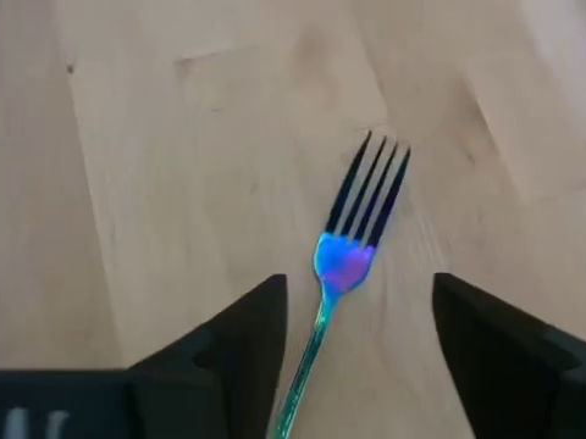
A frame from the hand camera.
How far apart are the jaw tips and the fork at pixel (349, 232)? 0.064 m
